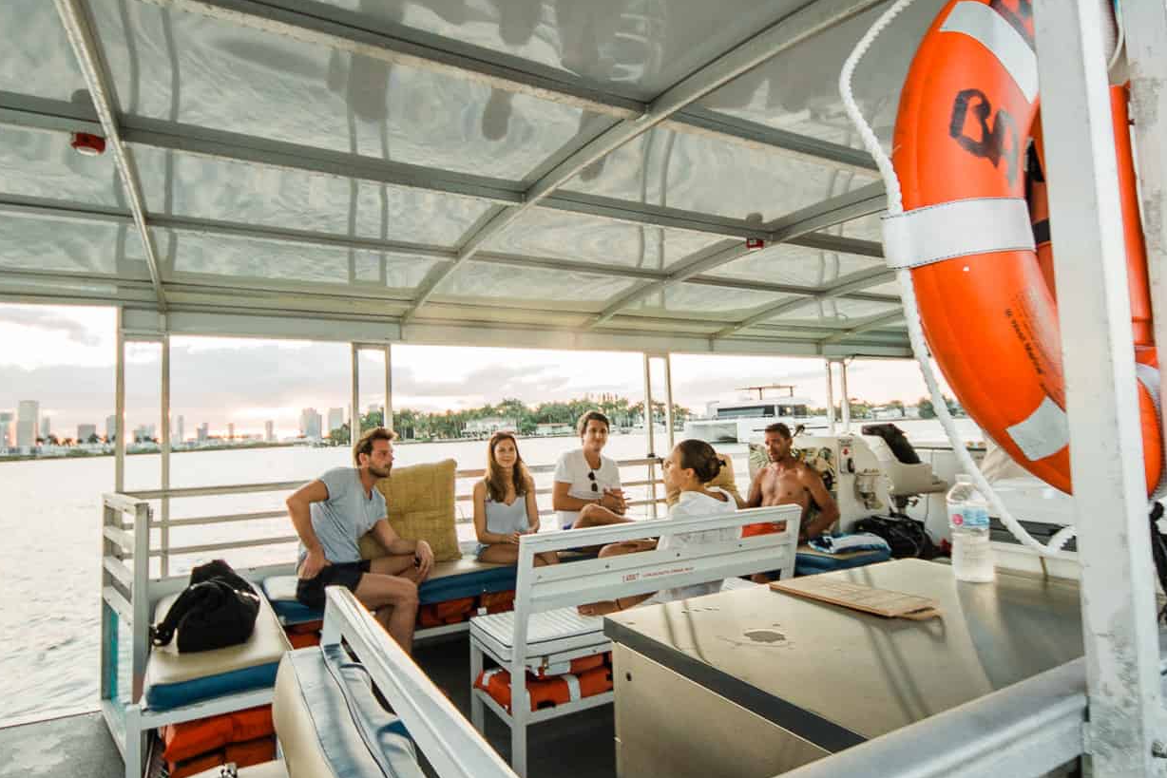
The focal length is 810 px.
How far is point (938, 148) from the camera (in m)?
1.202
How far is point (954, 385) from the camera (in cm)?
123.9
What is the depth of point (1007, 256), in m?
1.168
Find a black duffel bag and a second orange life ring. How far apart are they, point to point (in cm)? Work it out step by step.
Black duffel bag: pixel (210, 611), depth: about 292.5 cm
Second orange life ring: pixel (1009, 230), depth: about 117.1 cm
Difference across the image: about 219.2 cm
Depth difference = 292.5 - 117.1 = 175.4 cm
Straight-line distance = sqrt(difference across the image^2 + depth difference^2) = sqrt(219.2^2 + 175.4^2) = 280.7 cm
